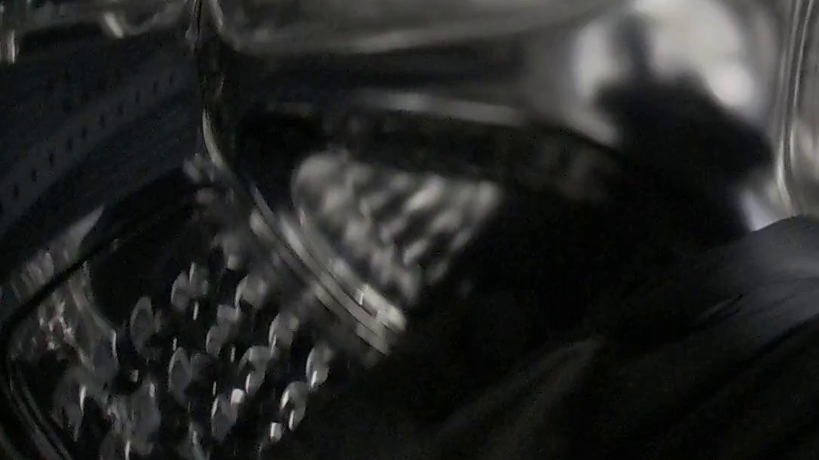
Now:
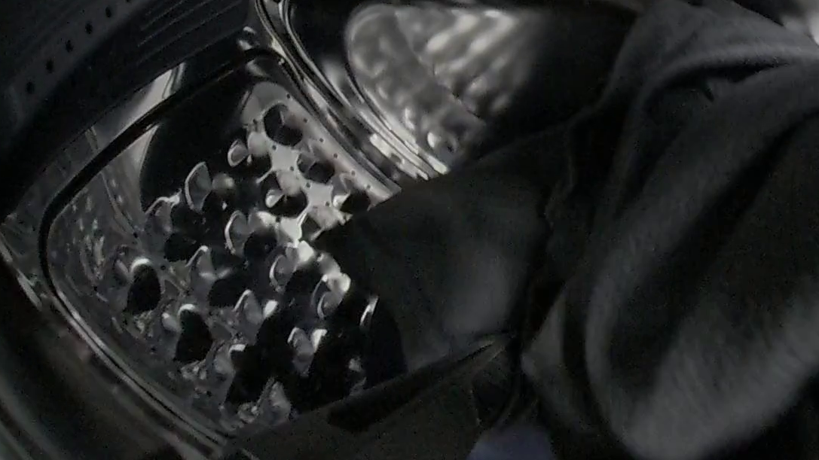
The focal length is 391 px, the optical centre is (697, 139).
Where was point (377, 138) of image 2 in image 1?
[318, 287]
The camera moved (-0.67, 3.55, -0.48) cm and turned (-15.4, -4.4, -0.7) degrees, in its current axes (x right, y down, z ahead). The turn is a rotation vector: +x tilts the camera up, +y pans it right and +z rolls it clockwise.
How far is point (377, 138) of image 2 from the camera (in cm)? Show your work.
Match in image 1: (318, 287)
Lens distortion: too large to triangulate
Estimated depth ≈ 20.6 cm
